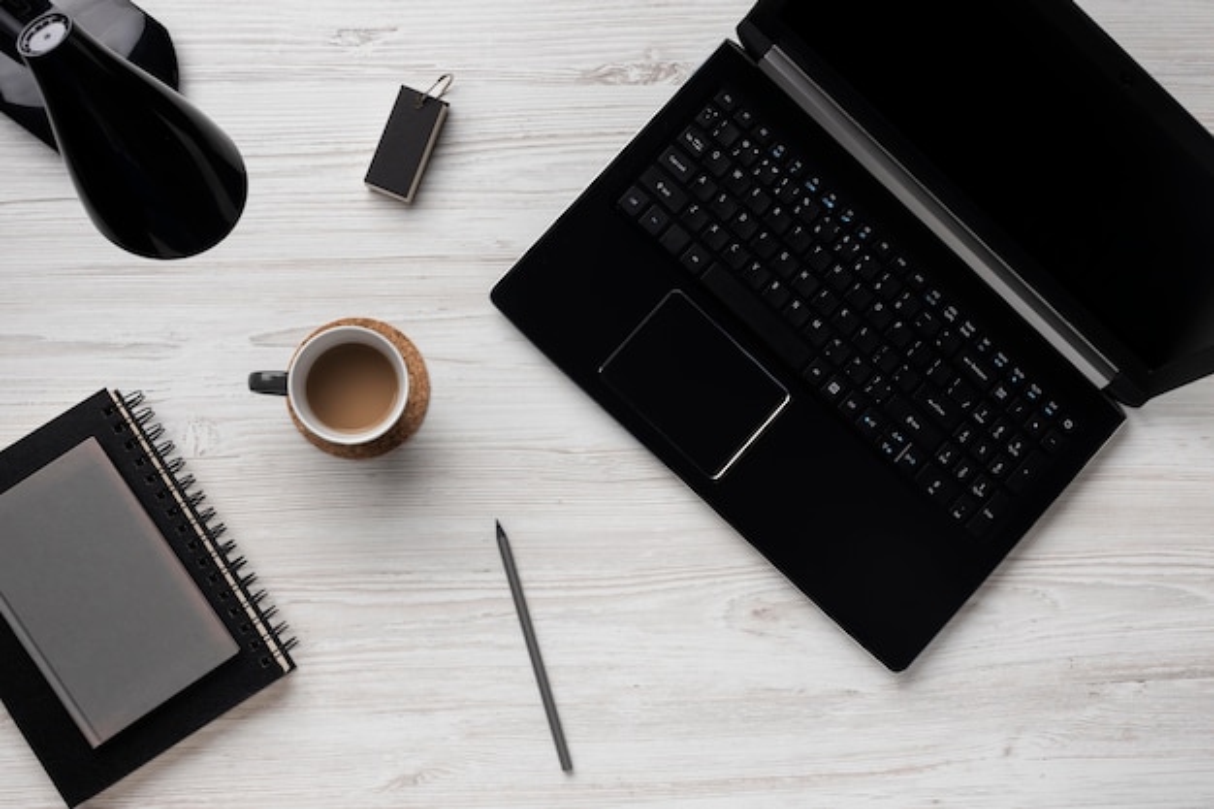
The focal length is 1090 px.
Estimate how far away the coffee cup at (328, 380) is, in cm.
74.6
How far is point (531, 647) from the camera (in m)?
0.79
